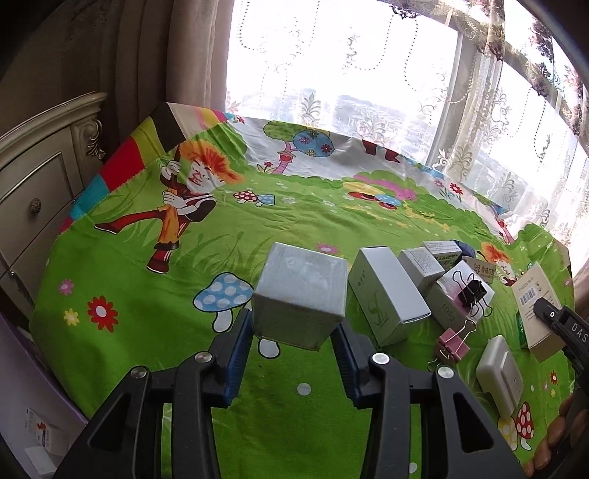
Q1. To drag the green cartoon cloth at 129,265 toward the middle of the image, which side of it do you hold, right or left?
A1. right

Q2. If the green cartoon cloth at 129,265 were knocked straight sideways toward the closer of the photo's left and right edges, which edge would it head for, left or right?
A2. left

